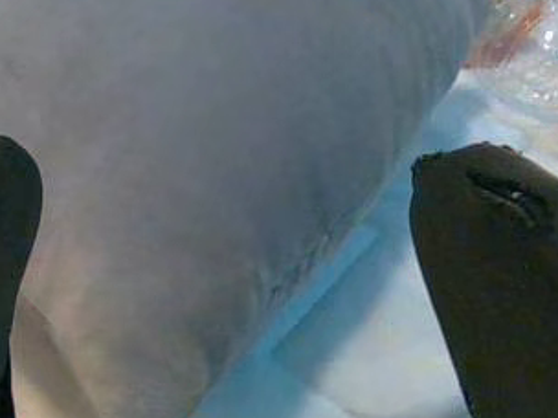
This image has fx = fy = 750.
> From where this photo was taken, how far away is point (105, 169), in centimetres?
roughly 21.1 cm
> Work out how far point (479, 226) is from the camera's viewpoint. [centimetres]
roughly 8.9 cm
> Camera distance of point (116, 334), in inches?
roughly 7.7 in
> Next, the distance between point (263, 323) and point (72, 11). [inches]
roughly 4.5 in
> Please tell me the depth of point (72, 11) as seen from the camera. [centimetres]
roughly 23.3 cm
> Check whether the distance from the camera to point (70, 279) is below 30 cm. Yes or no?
yes
